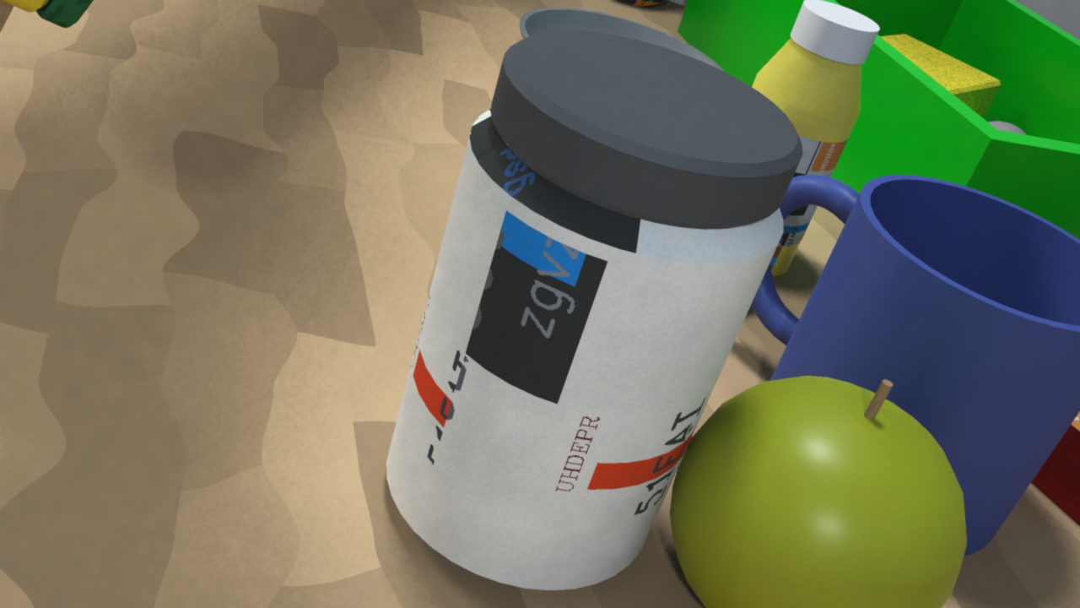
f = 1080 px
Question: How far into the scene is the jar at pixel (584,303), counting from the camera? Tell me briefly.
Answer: 21.7 centimeters, roughly.

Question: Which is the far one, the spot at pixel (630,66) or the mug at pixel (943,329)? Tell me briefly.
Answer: The mug at pixel (943,329) is more distant.

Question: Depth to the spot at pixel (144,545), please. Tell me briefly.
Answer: Somewhere near 24.7 centimeters.

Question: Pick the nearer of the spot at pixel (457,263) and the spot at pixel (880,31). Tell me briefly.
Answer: The spot at pixel (457,263) is in front.

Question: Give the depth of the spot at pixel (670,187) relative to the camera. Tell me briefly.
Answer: I'd say 20.5 centimeters.

